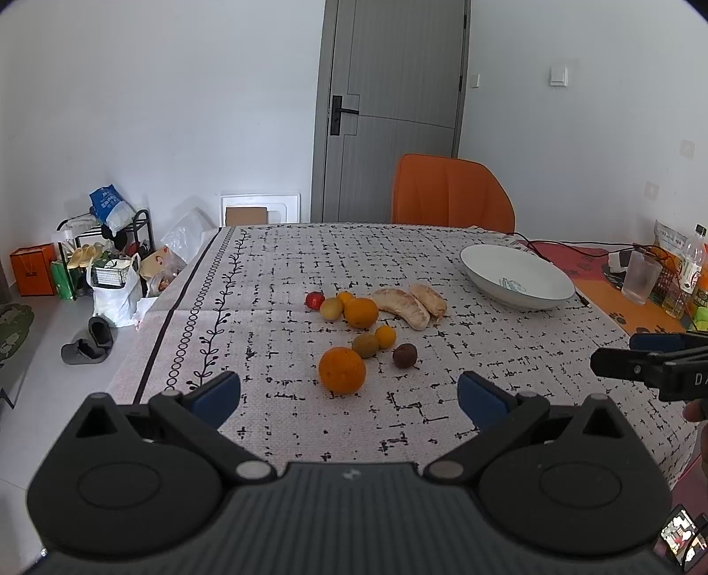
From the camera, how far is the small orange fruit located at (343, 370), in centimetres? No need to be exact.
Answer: Approximately 28 centimetres
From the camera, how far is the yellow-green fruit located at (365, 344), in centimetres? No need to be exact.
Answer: Approximately 33 centimetres
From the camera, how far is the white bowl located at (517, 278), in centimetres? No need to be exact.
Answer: Approximately 53 centimetres
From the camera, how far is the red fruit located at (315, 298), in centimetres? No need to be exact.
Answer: Approximately 40 centimetres
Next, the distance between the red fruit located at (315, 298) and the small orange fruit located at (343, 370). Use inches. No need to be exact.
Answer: Approximately 6 inches
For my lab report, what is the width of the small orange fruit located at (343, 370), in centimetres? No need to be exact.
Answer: Approximately 4 centimetres
